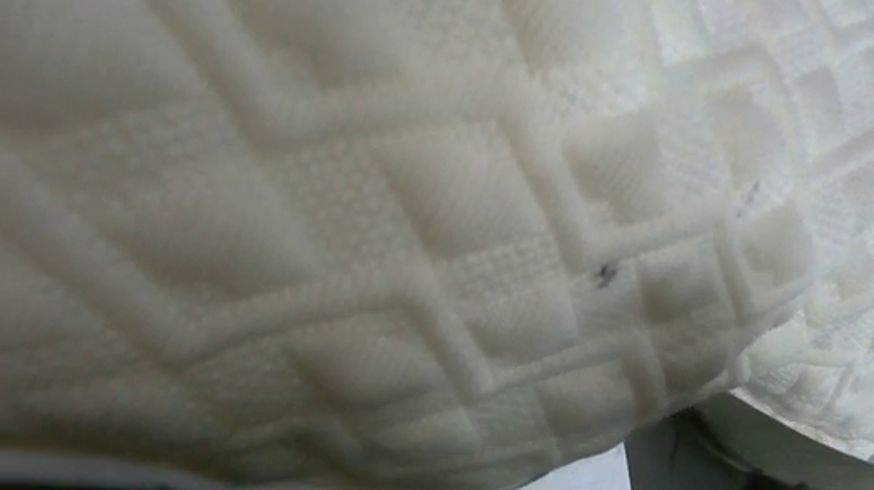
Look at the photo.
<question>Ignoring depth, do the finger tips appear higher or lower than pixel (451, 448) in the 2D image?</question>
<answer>higher</answer>
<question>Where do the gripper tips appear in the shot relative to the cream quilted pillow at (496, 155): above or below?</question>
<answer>below</answer>
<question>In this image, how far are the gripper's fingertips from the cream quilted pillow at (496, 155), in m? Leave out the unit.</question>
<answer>0.093</answer>
